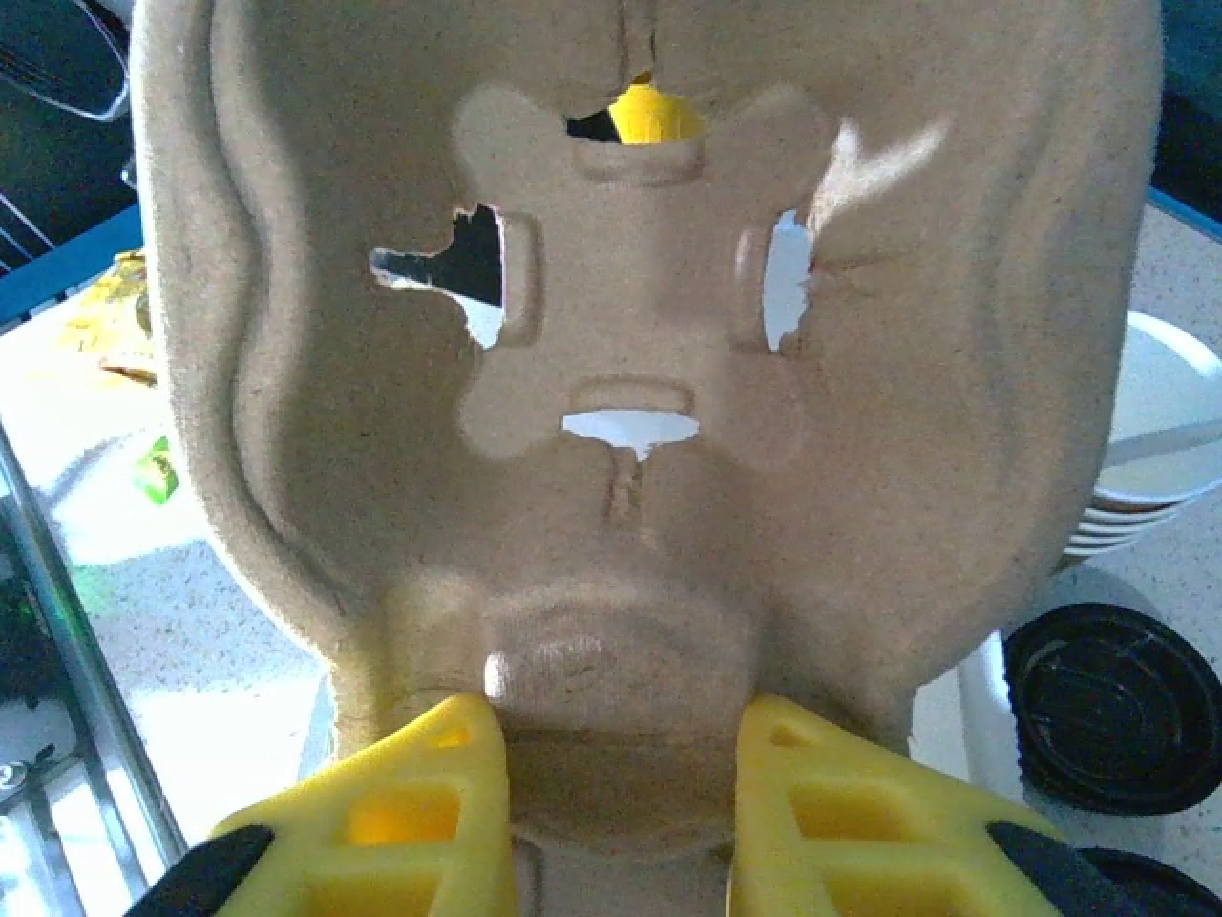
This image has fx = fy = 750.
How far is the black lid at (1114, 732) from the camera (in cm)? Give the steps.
Real size ≈ 8.9 cm
Endpoints: (1114, 606), (1114, 812)
Apparent size = 812 - 606 = 206 px
Depth = focal length * real size / apparent size = 750 * 8.9 / 206 = 32.4 cm
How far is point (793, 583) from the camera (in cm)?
9.3
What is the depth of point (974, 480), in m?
0.084
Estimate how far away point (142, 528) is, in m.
0.457
